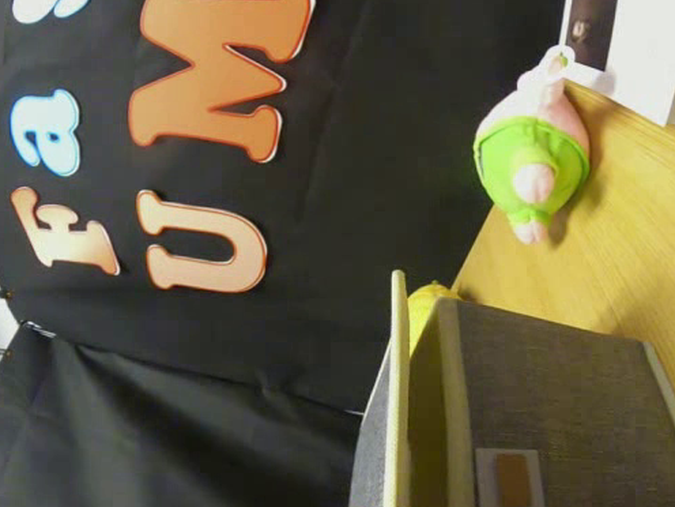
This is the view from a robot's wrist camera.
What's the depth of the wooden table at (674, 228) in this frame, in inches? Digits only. 10.3
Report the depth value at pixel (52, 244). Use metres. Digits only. 1.058
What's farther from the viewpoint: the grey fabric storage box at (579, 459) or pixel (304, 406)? pixel (304, 406)
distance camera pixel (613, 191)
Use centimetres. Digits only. 36.0
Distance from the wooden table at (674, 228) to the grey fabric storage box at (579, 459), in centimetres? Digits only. 21.6
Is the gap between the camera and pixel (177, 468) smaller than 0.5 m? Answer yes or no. no
